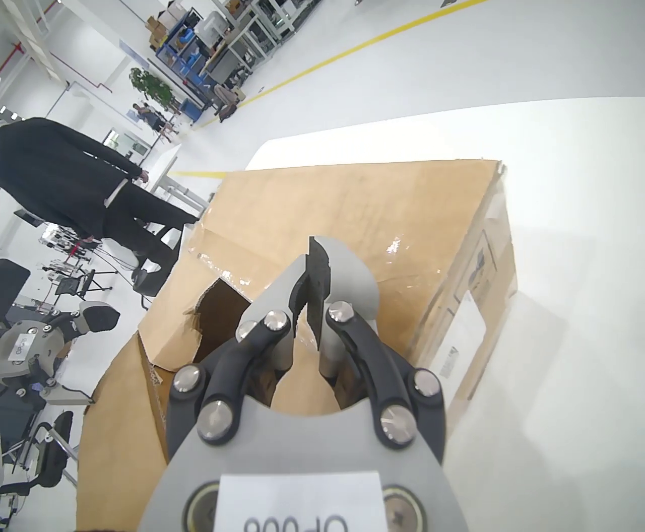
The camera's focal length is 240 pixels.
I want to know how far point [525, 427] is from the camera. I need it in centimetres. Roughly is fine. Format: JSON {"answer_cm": 16}
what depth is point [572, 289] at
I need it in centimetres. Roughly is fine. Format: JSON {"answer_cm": 17}
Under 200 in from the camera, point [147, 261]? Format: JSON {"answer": true}
